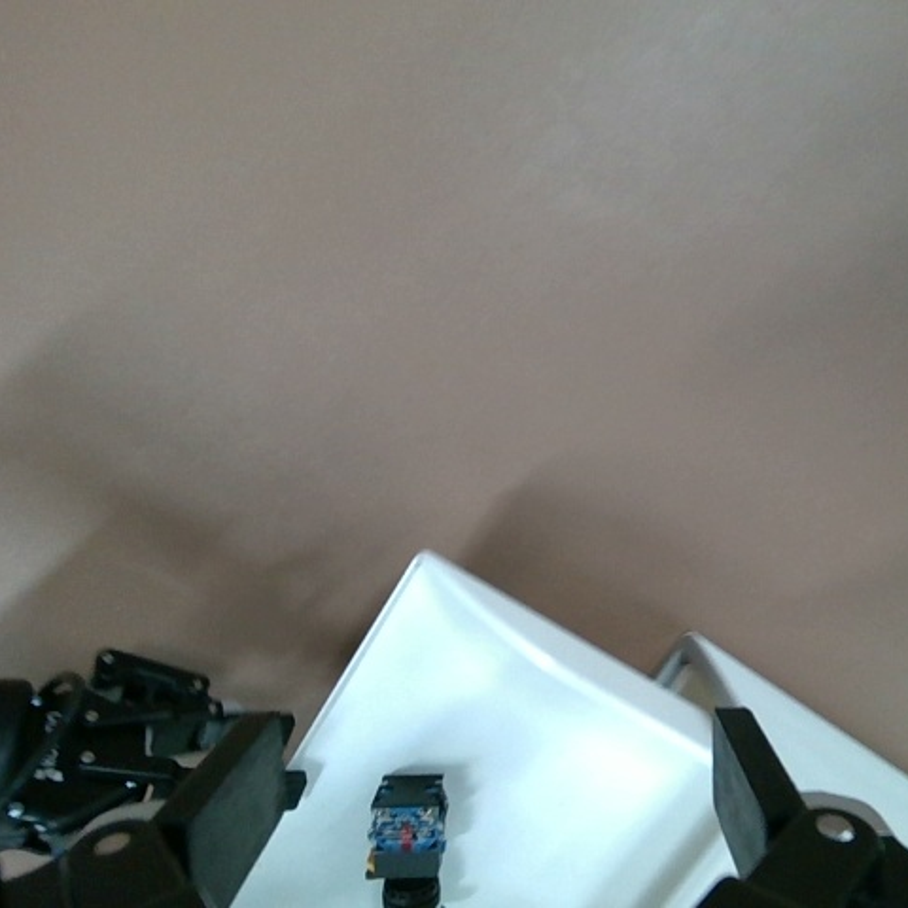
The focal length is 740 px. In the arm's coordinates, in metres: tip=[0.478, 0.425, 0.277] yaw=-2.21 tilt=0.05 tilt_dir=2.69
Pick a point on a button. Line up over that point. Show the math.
Button: pixel (407, 825)
Going straight down, the gripper lands at: (518, 480)
Offset right in the picture ≈ -0.054 m
Offset up in the picture ≈ -0.146 m
Picture right, in the arm's axes = (cos(yaw), sin(yaw)) = (cos(-2.21), sin(-2.21)) = (-0.597, -0.803)
Picture up, in the arm's axes = (-sin(yaw), cos(yaw)) = (0.803, -0.597)
Move = offset right · picture right + offset up · picture up = -0.054 · (-0.597, -0.803) + (-0.146) · (0.803, -0.597) = (-0.085, 0.131) m
New position = tip + move = (0.478, 0.425) + (-0.085, 0.131) = (0.393, 0.556) m
Distance to move = √((-0.085)² + 0.131²) = 0.156 m
Lined up already (within 0.02 m)? 0.156 ≥ 0.02, so no
